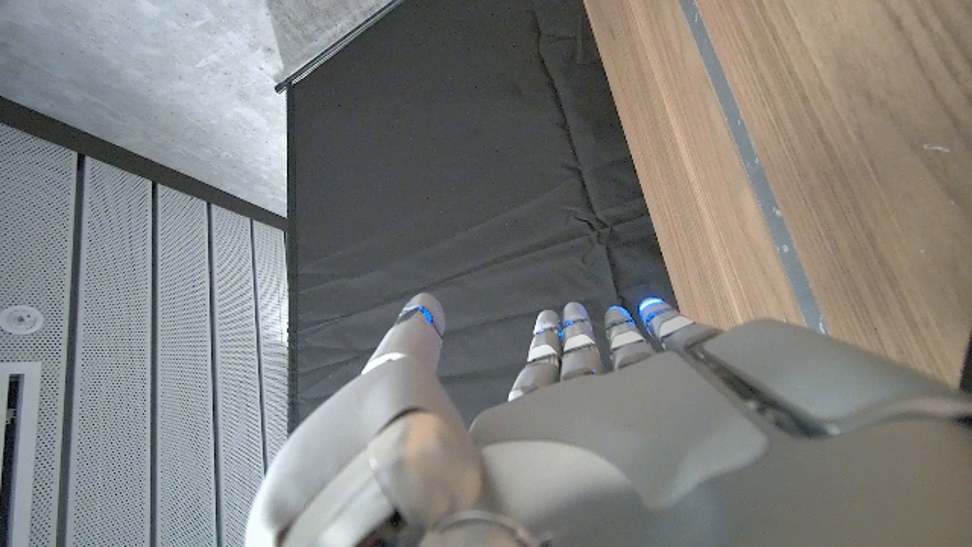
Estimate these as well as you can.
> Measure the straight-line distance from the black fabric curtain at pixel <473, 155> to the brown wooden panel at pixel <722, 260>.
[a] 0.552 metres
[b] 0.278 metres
[a] 0.552 metres
